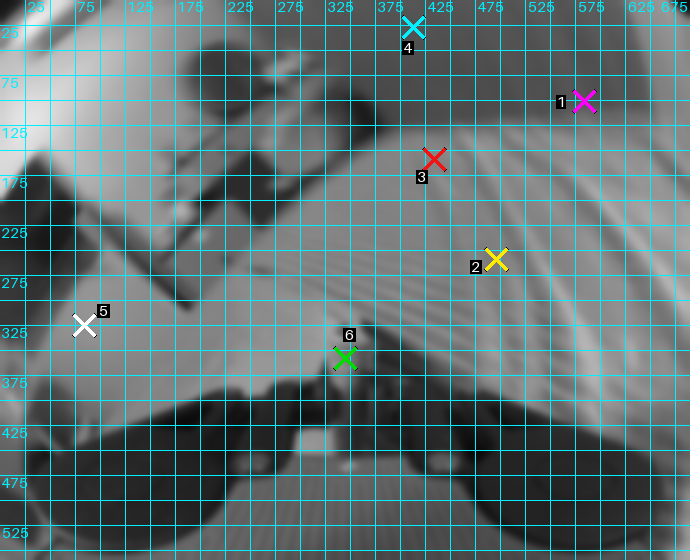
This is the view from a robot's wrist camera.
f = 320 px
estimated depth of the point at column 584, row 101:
57 cm
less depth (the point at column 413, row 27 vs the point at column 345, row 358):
the point at column 345, row 358
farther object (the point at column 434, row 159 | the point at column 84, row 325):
the point at column 84, row 325
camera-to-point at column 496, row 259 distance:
26 cm
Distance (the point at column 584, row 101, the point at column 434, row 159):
58 cm
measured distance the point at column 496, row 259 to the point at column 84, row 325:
205 cm
